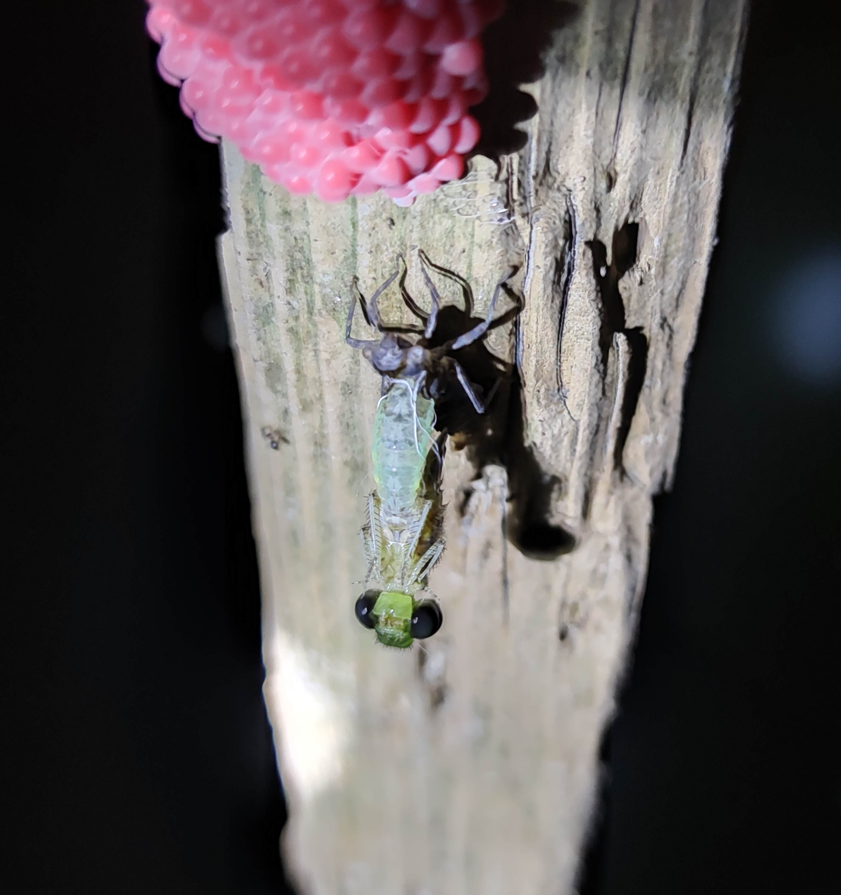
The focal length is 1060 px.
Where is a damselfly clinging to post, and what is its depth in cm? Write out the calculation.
Pixel: (410, 461)
Endpoints: (393, 643), (426, 257)
Apparent size = √((426 − 393)² + (643 − 257)²) = 387 px
Physical size ≈ 3.4 cm
Depth = focal length × physical size / apparent size = 1060 × 3.4 / 387 = 9.3 cm
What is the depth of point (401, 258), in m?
0.085
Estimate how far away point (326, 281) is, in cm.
8.8
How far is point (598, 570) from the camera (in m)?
0.097
